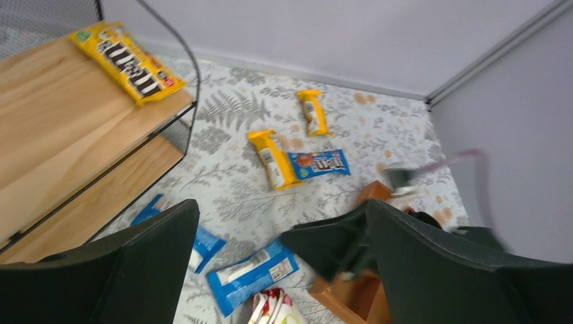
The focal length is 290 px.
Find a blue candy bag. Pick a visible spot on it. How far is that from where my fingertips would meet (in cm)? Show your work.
Where the fingertips would meet: at (283, 201), depth ≈ 14.9 cm
Blue candy bag: at (313, 165), depth ≈ 58.2 cm
Ahead = object depth - fingertip depth = 58.2 - 14.9 = 43.3 cm
Right of the fingertips ≈ 5.3 cm
Down from the fingertips ≈ -1.9 cm
Straight-line distance = sqrt(ahead^2 + right^2 + down^2) = sqrt(43.3^2 + 5.3^2 + (-1.9)^2) = 43.7 cm
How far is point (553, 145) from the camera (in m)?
0.648
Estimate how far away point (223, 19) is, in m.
0.558
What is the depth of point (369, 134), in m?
0.719
